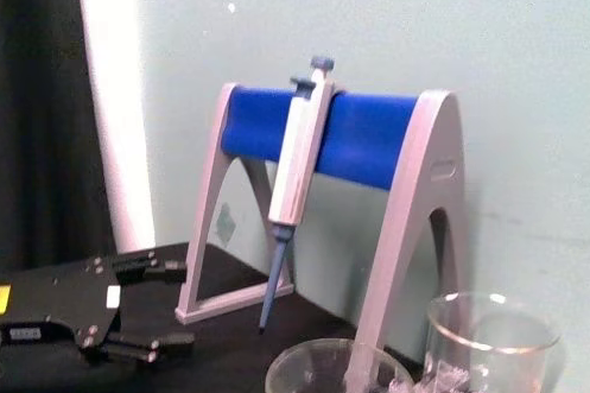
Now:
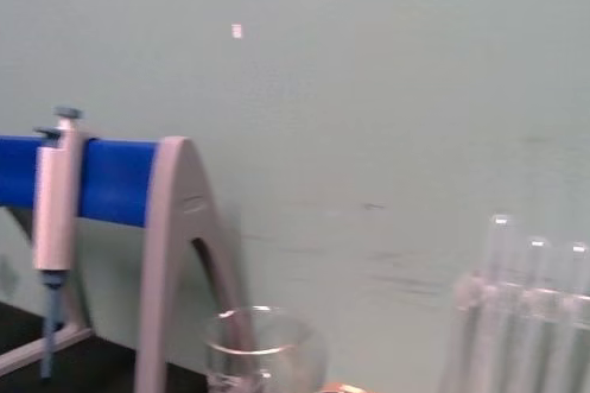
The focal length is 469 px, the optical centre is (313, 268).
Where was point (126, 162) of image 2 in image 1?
[373, 117]
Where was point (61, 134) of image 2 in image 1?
[314, 86]
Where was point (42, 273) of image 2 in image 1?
[270, 225]
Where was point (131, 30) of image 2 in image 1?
out of view
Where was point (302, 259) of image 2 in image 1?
[553, 248]
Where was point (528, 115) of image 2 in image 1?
out of view
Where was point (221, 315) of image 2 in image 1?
[448, 296]
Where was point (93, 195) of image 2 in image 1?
[332, 151]
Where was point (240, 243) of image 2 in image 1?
[475, 220]
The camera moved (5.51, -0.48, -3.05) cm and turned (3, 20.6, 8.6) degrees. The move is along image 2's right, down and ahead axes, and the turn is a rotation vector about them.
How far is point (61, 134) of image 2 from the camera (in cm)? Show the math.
Match in image 1: (314, 86)
Lens distortion: small
With the camera's turn undone = (314, 86) rotated by (-3, -20.6, -8.6) degrees = (112, 116)
Parallax in x = 112 - 61 = 51 px
Pixels from centre = 112 - 313 = -201 px
Depth = (focal length · move right - pixels from centre · move ahead) / parallax = (469 · 5.51 - (-201) · (-3.05)) / 51 = (2584.19 - 613.05) / 51 = 1971.14 / 51 = 38.6 cm
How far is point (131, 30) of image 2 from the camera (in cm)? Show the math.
Match in image 1: out of view, so can't triangulate
Depth ≈ 46.1 cm
